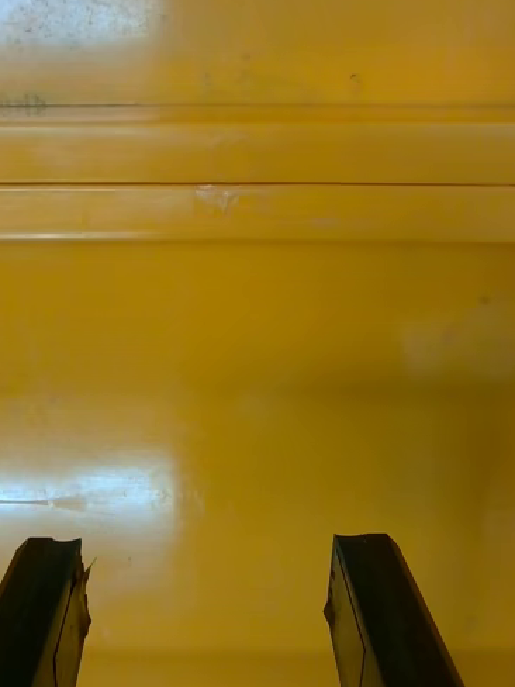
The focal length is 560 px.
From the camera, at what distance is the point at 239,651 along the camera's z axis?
0.979 feet

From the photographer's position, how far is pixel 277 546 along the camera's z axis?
272 mm

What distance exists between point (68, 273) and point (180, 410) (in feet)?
0.246

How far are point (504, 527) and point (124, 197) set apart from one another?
237mm

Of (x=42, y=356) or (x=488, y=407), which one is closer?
(x=42, y=356)

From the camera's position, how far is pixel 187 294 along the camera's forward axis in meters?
0.219

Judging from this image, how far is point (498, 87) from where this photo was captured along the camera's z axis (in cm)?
19.5

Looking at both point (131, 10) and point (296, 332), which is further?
point (296, 332)

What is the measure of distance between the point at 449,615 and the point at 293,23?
0.932 ft

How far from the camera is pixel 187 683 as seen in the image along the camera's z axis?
306mm

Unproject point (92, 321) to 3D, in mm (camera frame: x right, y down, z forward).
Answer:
(-67, -9, 221)

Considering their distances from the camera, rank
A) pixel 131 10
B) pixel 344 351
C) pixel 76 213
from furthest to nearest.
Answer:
1. pixel 344 351
2. pixel 131 10
3. pixel 76 213

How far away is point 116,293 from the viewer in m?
0.217

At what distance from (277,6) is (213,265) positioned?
0.094m

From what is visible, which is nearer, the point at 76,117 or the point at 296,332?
the point at 76,117

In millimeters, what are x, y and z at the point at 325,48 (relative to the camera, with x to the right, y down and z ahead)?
(24, -103, 186)

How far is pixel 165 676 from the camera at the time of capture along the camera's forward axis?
0.995 feet

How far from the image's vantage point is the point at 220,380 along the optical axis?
235mm

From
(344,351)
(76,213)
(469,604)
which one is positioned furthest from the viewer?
(469,604)

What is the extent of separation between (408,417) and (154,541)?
5.17 inches

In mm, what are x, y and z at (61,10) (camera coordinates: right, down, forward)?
(-67, -114, 175)

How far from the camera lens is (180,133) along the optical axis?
0.136 m

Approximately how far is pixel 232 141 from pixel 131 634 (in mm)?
258
